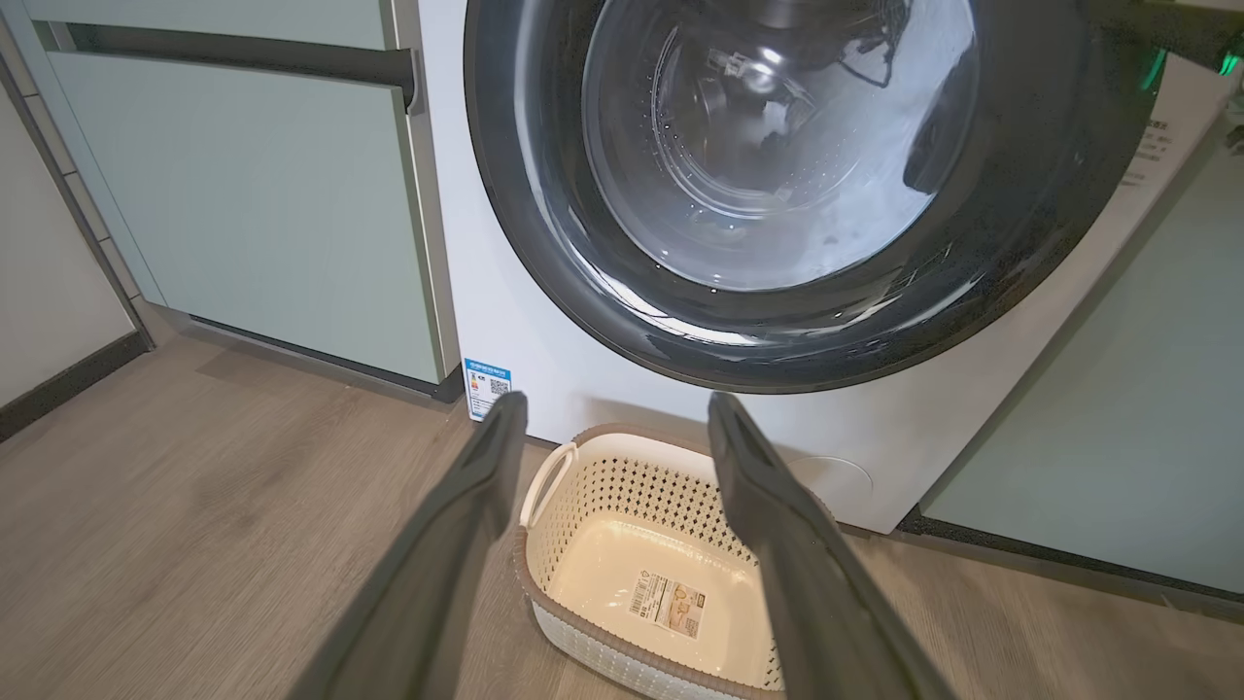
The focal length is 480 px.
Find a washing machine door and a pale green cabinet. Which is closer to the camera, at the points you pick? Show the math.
Washing machine door: at (1020, 243), depth ≈ 33.0 cm
Pale green cabinet: at (242, 194), depth ≈ 55.3 cm
Depths: 33.0 < 55.3
Closer: washing machine door
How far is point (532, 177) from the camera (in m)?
0.416
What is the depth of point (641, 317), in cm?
47.0
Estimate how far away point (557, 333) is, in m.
0.547
